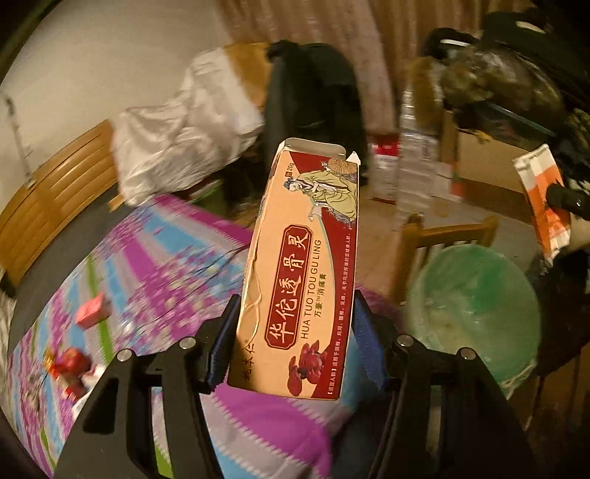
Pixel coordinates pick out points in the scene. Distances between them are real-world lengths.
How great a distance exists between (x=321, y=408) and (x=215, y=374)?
0.730 ft

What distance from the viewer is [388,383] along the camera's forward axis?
5.9 cm

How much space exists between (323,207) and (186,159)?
1204mm

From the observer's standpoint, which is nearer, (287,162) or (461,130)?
(287,162)

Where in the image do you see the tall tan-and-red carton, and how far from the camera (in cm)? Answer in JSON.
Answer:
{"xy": [302, 273], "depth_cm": 10.5}

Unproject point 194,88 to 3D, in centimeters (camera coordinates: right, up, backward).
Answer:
(-75.6, 114.7, -125.7)

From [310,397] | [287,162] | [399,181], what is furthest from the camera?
[399,181]

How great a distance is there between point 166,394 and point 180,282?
42.9 centimetres

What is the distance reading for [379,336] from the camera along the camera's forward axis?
7.7 centimetres

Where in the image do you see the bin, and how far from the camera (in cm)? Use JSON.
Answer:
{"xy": [476, 306], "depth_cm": 35.8}

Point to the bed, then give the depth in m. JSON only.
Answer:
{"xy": [155, 265], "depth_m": 0.482}

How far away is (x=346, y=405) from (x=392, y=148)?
127.0cm

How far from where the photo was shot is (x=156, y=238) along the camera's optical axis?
0.580 metres

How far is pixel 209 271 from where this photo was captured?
42.7 centimetres

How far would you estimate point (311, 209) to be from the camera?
11.9 cm

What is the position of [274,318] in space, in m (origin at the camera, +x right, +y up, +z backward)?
(-0.010, -0.033, -0.094)

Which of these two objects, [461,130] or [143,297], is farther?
[461,130]

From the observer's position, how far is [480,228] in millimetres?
374

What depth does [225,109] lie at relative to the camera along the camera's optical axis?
1.202 meters

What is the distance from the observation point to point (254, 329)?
0.092 m
